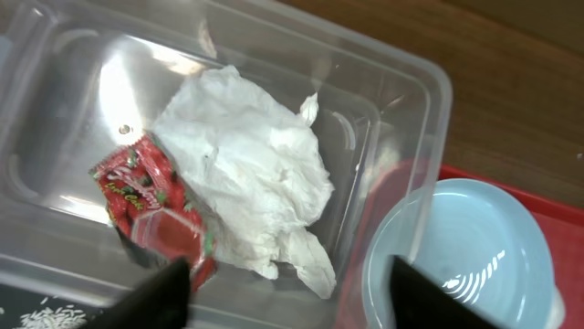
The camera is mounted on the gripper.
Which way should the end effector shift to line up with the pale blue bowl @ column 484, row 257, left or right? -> right
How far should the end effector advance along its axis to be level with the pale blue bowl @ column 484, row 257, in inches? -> 5.4
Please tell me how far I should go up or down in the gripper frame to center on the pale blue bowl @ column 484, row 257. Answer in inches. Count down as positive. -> 4.9
